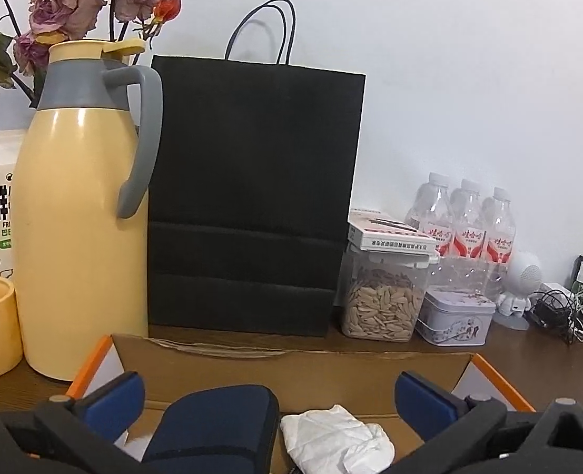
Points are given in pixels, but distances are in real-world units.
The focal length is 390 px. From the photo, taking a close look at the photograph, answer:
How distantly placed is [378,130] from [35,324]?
0.52 m

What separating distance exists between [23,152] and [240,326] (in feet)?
1.05

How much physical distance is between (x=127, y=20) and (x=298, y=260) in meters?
0.34

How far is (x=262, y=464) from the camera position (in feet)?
0.53

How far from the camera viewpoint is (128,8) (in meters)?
0.33

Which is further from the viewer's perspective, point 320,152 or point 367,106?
point 367,106

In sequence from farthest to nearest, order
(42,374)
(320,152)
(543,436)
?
(320,152)
(42,374)
(543,436)

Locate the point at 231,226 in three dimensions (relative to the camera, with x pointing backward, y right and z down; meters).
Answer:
(-0.460, -0.070, -0.012)

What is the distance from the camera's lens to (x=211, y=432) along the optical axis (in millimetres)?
179

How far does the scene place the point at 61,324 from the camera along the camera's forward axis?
300mm

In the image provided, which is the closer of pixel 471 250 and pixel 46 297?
pixel 46 297

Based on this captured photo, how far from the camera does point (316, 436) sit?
0.899 ft

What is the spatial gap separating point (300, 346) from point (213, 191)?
21.3cm

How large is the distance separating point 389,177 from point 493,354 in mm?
306

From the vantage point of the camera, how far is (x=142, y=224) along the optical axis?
349mm

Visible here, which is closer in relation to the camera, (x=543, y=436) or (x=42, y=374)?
(x=543, y=436)

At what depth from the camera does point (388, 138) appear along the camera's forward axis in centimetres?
57.5

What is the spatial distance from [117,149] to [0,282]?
200mm

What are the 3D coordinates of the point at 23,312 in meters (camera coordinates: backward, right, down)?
(-0.304, -0.253, 0.066)

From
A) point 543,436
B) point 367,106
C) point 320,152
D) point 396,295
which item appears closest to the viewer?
point 543,436

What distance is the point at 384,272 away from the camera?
47.3cm

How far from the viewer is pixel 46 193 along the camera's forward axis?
0.28m

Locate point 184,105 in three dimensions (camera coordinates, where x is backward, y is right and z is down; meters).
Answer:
(-0.429, -0.122, -0.155)
